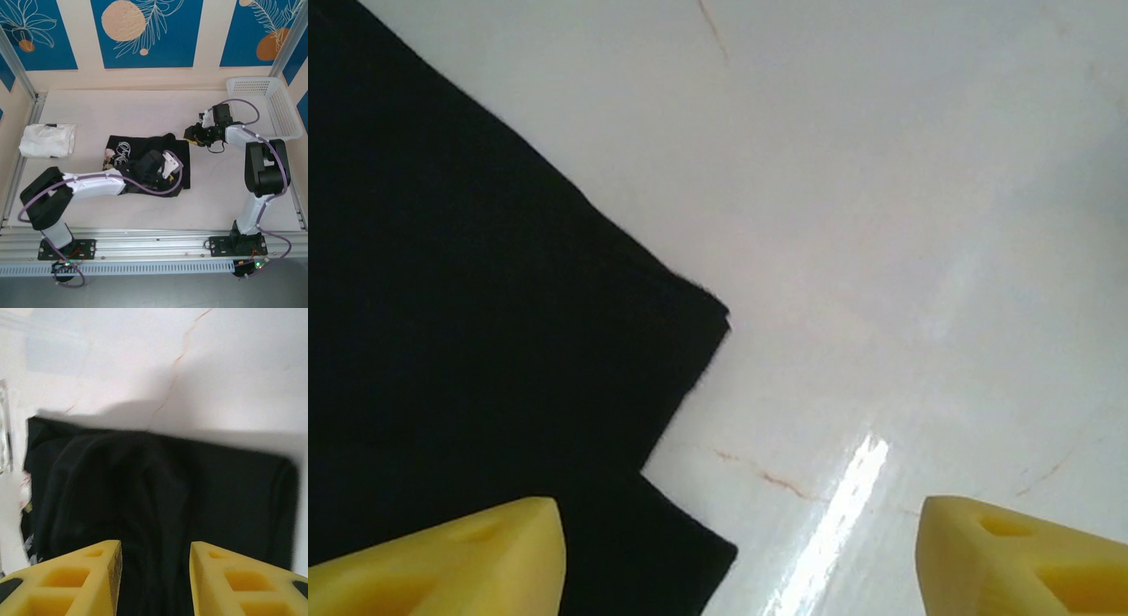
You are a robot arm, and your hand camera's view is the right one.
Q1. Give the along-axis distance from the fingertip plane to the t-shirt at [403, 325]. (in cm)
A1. 7.2 centimeters.

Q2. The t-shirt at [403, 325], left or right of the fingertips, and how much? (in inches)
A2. It comes to 3.3 inches to the left.

